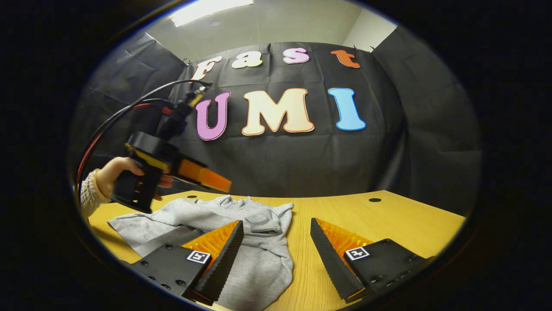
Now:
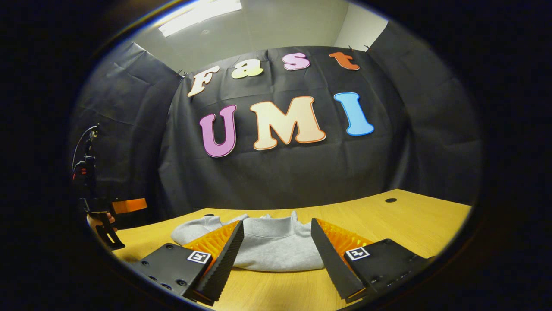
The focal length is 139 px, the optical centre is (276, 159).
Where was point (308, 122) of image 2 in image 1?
[298, 113]
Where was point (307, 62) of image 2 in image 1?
[306, 57]
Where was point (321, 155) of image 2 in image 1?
[307, 145]
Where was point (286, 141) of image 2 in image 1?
[274, 128]
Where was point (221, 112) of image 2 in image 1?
[216, 98]
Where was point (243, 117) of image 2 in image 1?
[237, 104]
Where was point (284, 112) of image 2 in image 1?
[276, 101]
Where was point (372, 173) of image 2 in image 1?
[359, 170]
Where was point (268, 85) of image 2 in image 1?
[265, 76]
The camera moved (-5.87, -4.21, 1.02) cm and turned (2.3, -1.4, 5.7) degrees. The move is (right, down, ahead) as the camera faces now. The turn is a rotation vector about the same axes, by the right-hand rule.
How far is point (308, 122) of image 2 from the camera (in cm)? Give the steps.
Match in image 1: (298, 113)
Lens distortion: too large to triangulate
Depth by eye ≈ 67.4 cm
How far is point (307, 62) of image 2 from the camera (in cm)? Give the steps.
Match in image 1: (306, 57)
Lens distortion: too large to triangulate
Depth by eye ≈ 71.7 cm
